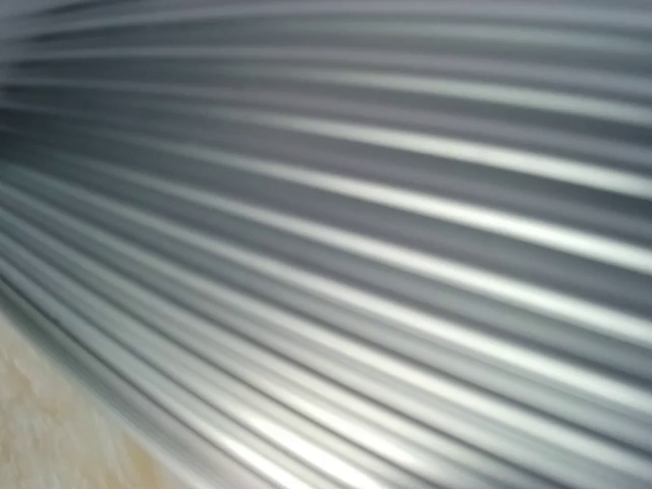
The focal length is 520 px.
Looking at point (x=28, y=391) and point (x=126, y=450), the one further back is point (x=28, y=391).
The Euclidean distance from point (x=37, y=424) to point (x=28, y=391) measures 1.7 cm.
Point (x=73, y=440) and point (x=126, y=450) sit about 4.5 cm from each other.
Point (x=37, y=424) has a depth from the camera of 23.0 cm.
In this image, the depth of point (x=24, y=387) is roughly 23.7 cm.
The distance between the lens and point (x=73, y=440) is 20.7 cm.
